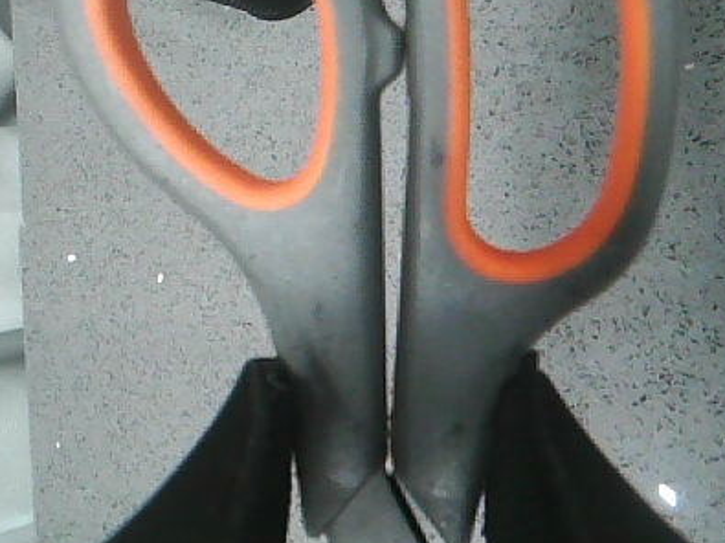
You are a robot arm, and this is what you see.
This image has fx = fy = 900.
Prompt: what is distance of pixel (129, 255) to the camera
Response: Roughly 507 mm.

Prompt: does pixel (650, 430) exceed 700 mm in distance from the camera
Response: no

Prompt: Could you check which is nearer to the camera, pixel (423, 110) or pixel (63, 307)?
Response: It looks like pixel (423, 110) is nearer.

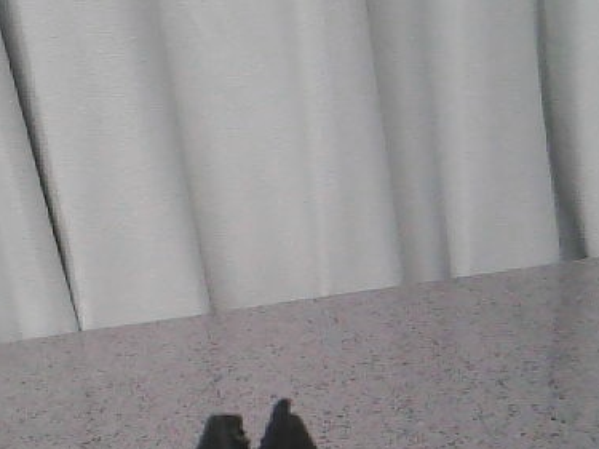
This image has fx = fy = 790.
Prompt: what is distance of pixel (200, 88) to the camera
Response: Roughly 605 mm.

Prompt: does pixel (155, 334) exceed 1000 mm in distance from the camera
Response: no

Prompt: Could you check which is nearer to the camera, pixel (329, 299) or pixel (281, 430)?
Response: It looks like pixel (281, 430) is nearer.

